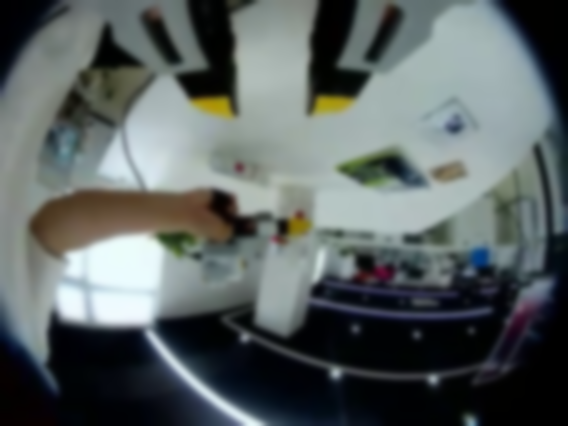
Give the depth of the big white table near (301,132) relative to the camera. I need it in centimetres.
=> I'd say 20.6 cm.
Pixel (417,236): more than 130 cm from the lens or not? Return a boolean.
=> true
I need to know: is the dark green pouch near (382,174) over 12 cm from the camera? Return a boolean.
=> true
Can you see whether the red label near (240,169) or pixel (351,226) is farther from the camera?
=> My answer is pixel (351,226).
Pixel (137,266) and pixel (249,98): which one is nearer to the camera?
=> Pixel (249,98) is the nearer one.
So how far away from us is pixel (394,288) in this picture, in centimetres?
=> It's roughly 467.9 cm from the lens.
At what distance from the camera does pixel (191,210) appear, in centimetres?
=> Close to 25.6 cm.
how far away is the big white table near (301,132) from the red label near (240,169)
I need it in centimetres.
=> Looks like 14.8 cm.
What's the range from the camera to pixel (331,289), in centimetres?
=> 506.1 cm or so.
